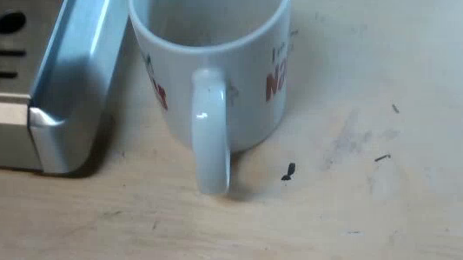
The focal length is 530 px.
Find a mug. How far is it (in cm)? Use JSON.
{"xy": [215, 70], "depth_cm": 25.5}
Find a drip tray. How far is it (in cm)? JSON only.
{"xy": [49, 81], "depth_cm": 29.8}
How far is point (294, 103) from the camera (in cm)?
34.2
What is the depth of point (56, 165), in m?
0.31
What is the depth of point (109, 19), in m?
0.33
